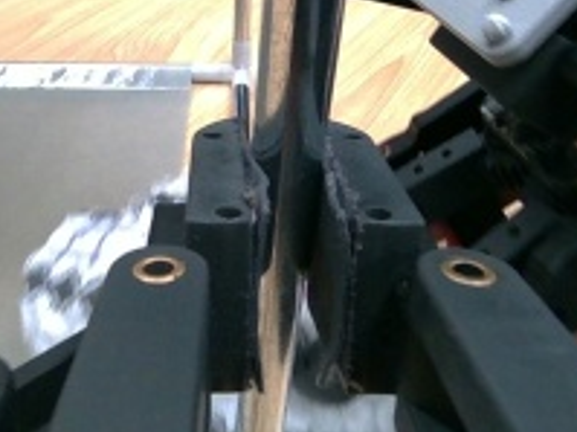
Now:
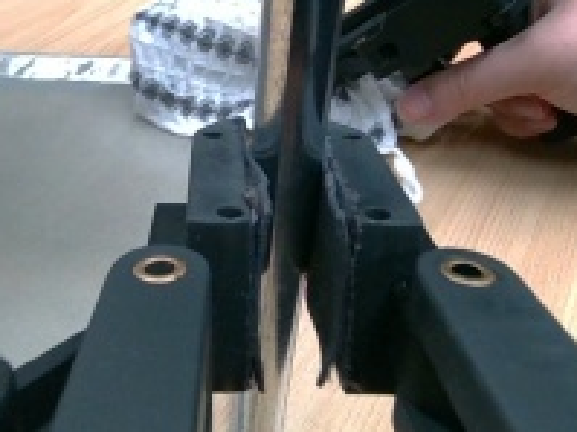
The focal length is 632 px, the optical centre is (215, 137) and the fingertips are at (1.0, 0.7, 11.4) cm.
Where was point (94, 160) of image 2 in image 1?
[76, 168]
